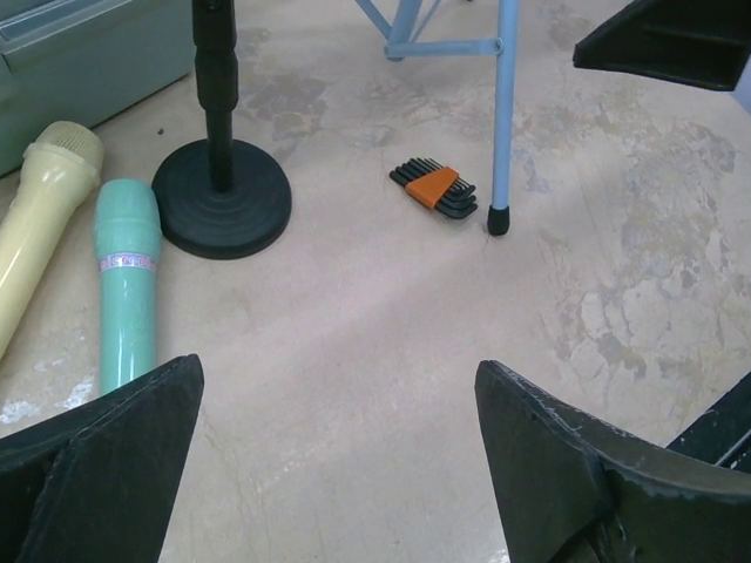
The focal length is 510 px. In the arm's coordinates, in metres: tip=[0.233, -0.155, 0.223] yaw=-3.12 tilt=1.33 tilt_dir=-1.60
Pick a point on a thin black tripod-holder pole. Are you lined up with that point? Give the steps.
Thin black tripod-holder pole: pixel (220, 182)
Spot straight below the gripper: (289, 470)
Offset right in the picture ≈ -0.069 m
Offset up in the picture ≈ 0.198 m
Picture right, in the arm's axes = (cos(yaw), sin(yaw)) = (cos(-3.12), sin(-3.12)) = (-1.000, -0.022)
Picture up, in the arm's axes = (-sin(yaw), cos(yaw)) = (0.022, -1.000)
Move = offset right × picture right + offset up × picture up = -0.069 × (-1.000, -0.022) + 0.198 × (0.022, -1.000) = (0.073, -0.196) m
Goal = tip + move = (0.233, -0.155) + (0.073, -0.196) = (0.306, -0.351) m
Distance to move = √(0.073² + (-0.196)²) = 0.209 m
Lined up (within 0.02 m)? 0.209 ≥ 0.02, so no
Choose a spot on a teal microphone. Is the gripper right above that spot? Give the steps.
Teal microphone: pixel (127, 216)
Spot straight below the gripper: (289, 470)
Offset right in the picture ≈ -0.125 m
Offset up in the picture ≈ 0.153 m
Picture right, in the arm's axes = (cos(yaw), sin(yaw)) = (cos(-3.12), sin(-3.12)) = (-1.000, -0.022)
Picture up, in the arm's axes = (-sin(yaw), cos(yaw)) = (0.022, -1.000)
Move = offset right × picture right + offset up × picture up = -0.125 × (-1.000, -0.022) + 0.153 × (0.022, -1.000) = (0.128, -0.150) m
Goal = tip + move = (0.233, -0.155) + (0.128, -0.150) = (0.361, -0.305) m
Distance to move = √(0.128² + (-0.150)²) = 0.197 m
Lined up (within 0.02 m)? 0.197 ≥ 0.02, so no
